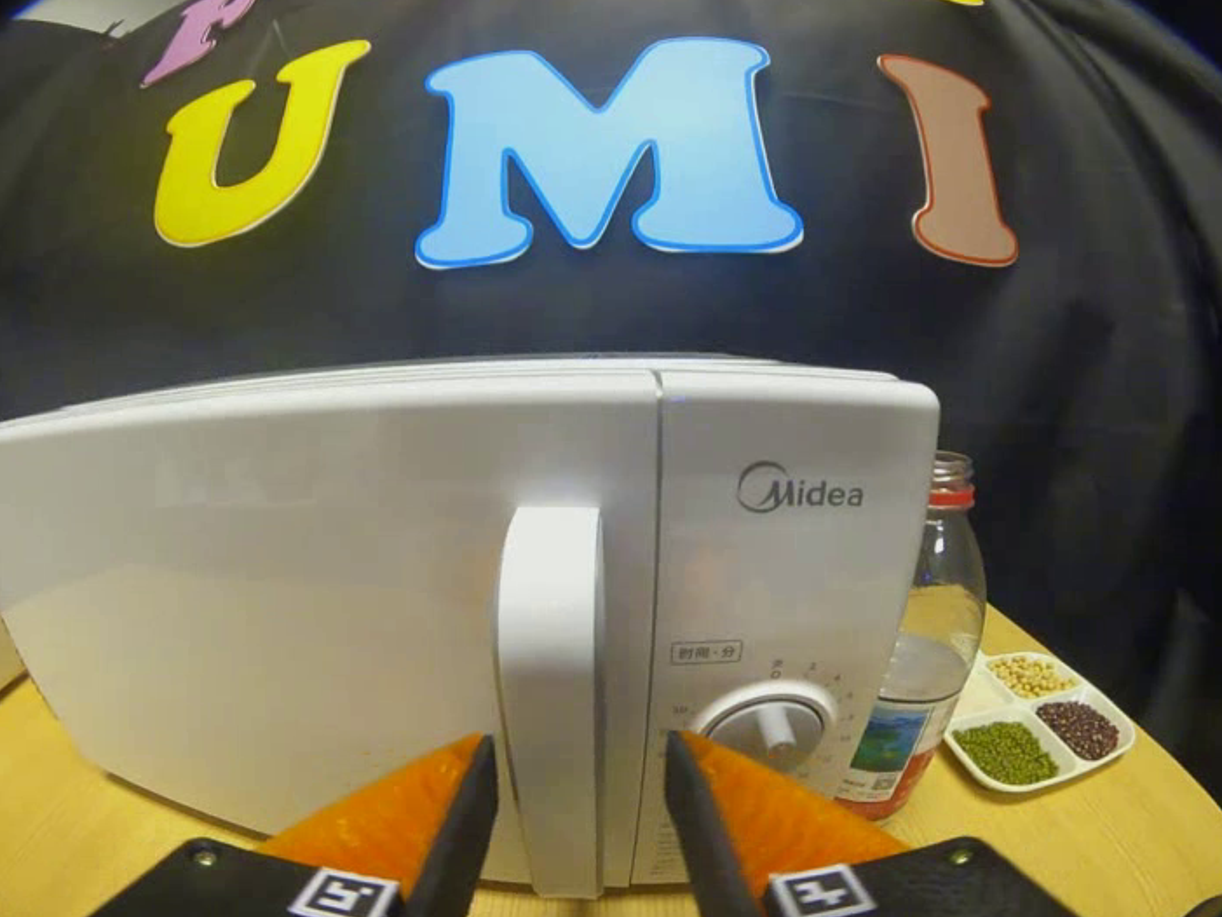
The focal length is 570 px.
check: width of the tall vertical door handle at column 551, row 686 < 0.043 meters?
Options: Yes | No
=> Yes
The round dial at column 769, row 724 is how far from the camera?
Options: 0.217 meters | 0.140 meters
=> 0.140 meters
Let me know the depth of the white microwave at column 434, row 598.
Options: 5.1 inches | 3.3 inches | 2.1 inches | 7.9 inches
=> 5.1 inches
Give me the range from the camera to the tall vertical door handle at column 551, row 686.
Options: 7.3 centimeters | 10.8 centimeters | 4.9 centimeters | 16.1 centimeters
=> 10.8 centimeters
